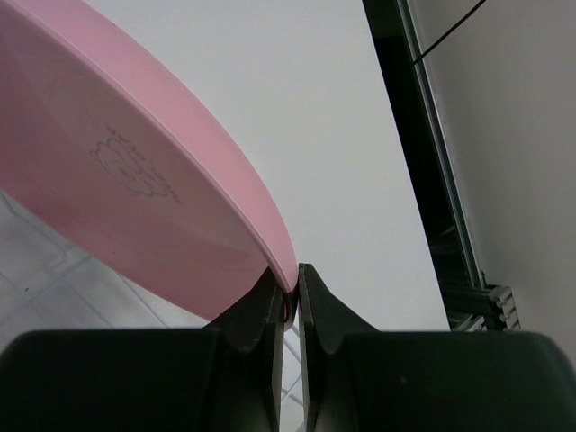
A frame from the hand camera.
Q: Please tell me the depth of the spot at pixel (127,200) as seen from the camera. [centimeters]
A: about 18.5 centimeters
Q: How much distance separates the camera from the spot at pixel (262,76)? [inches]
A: about 16.4 inches
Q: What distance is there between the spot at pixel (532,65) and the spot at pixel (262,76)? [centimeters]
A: about 43.3 centimeters
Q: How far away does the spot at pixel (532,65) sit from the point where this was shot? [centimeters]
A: about 54.4 centimeters
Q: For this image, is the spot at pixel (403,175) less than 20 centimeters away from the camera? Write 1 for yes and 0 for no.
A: 0
